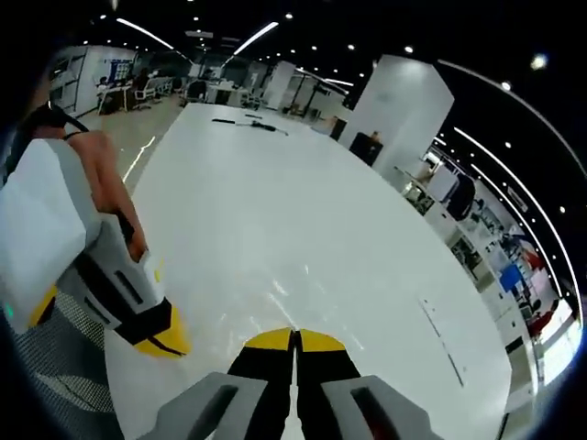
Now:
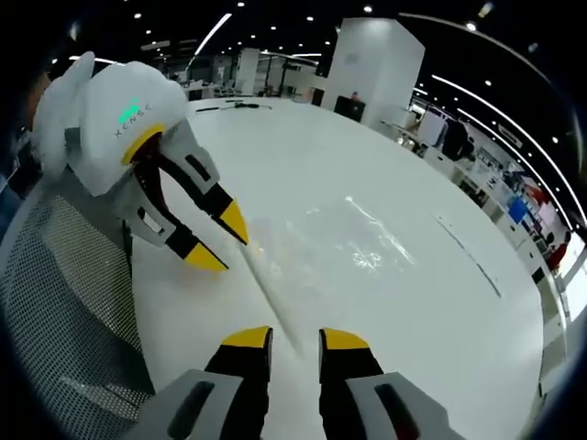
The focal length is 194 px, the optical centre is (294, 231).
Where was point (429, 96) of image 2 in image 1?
[447, 147]
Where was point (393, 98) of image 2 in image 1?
[412, 145]
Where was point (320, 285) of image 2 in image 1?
hidden
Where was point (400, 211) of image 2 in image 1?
[384, 292]
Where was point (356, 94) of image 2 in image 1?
[376, 134]
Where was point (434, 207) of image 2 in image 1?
[422, 285]
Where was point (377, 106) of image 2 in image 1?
[394, 150]
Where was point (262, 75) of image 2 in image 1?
[292, 92]
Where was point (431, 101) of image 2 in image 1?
[447, 152]
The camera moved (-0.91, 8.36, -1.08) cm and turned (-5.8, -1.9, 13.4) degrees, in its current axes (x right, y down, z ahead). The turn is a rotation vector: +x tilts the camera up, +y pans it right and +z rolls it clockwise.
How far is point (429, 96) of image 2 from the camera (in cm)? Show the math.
Same point in image 1: (447, 147)
Lens distortion: too large to triangulate
Depth by eye ≈ 301.5 cm
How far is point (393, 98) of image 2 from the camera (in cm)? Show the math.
Same point in image 1: (412, 145)
Lens distortion: too large to triangulate
Depth by eye ≈ 177.5 cm
